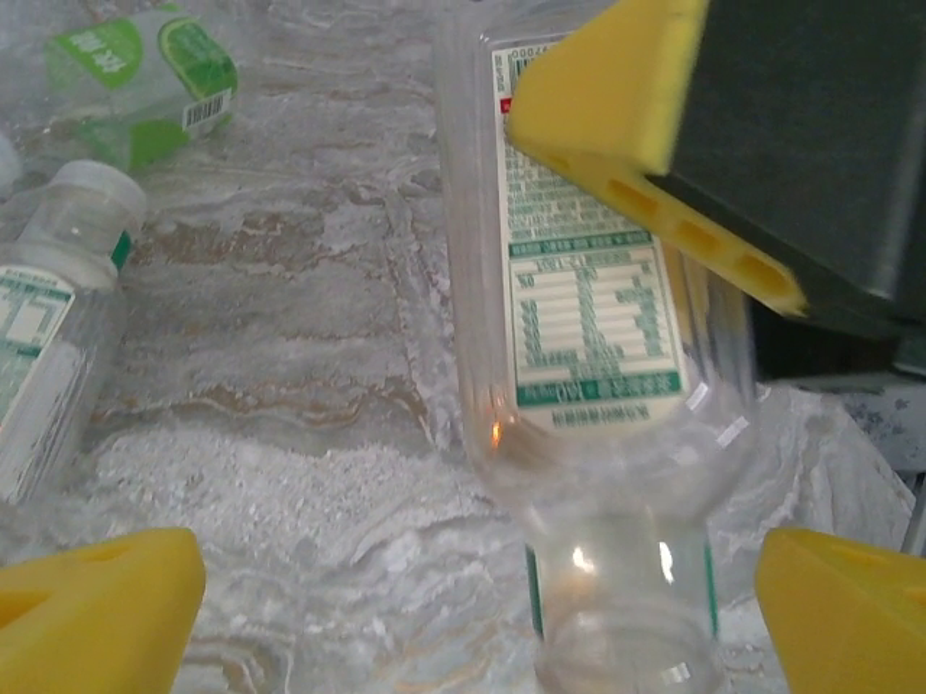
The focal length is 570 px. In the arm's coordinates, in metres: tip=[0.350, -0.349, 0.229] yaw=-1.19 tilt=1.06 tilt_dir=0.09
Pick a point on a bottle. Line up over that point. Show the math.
Bottle: pixel (62, 310)
Spot straight below the gripper: (269, 639)
Gap right in the picture ~ -0.108 m
Gap up in the picture ~ 0.106 m
Picture right, in the arm's axes = (cos(yaw), sin(yaw)) = (cos(-1.19), sin(-1.19)) = (0.372, -0.928)
Picture up, in the arm's axes = (-sin(yaw), cos(yaw)) = (0.928, 0.372)
Move = gap right * picture right + gap up * picture up = -0.108 * (0.372, -0.928) + 0.106 * (0.928, 0.372) = (0.058, 0.140) m
New position = tip + move = (0.350, -0.349) + (0.058, 0.140) = (0.408, -0.209) m
Distance to move = sqrt(0.058**2 + 0.140**2) = 0.152 m
Already lined up (within 0.02 m)? 0.152 >= 0.02, so no
